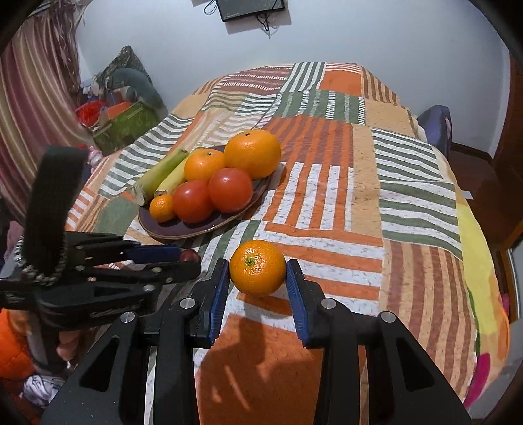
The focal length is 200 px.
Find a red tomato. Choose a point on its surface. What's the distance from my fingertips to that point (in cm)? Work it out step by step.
Where the fingertips would meet: at (257, 272), depth: about 12.9 cm
Red tomato: at (229, 185), depth: about 19.2 cm
Ahead = object depth - fingertip depth = 19.2 - 12.9 = 6.3 cm
Right of the fingertips: about -2.6 cm
Down from the fingertips: about -6.7 cm
Straight-line distance = sqrt(ahead^2 + right^2 + down^2) = sqrt(6.3^2 + (-2.6)^2 + (-6.7)^2) = 9.6 cm
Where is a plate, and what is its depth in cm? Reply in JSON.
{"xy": [175, 229], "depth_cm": 22.4}
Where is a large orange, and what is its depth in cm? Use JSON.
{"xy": [253, 151], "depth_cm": 20.7}
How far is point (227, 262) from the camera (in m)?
0.11
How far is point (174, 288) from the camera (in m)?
0.17
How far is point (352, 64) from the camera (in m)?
0.49
